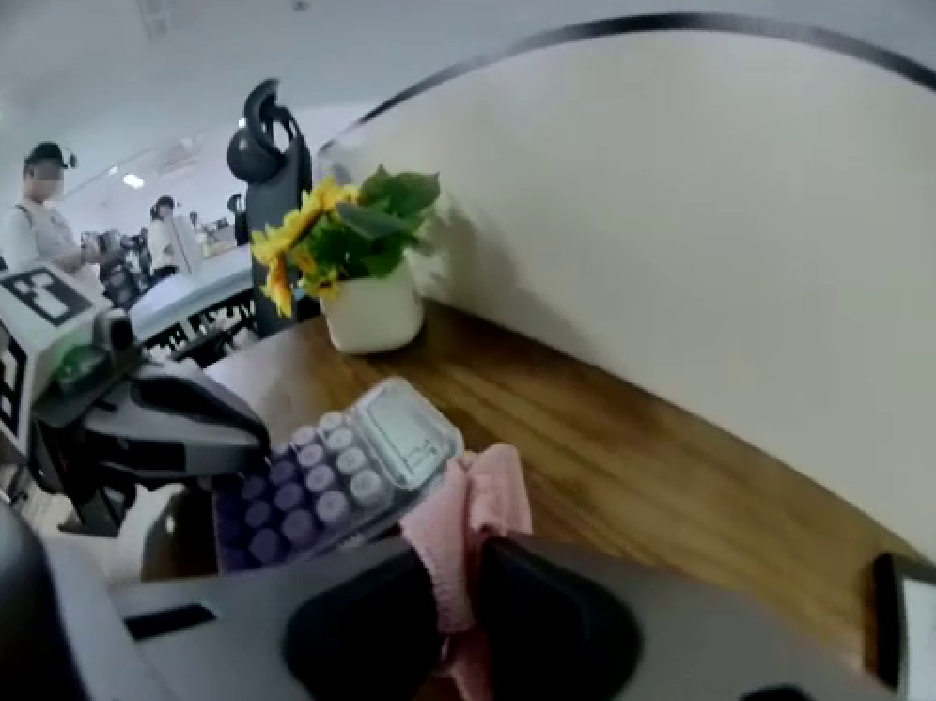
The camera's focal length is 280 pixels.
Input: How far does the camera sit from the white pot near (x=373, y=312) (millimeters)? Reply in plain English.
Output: The estimated depth of the white pot near (x=373, y=312) from the camera is 267 millimeters.
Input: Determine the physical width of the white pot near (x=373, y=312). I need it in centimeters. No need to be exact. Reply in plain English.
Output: Edge to edge, the white pot near (x=373, y=312) spans 10 centimeters.
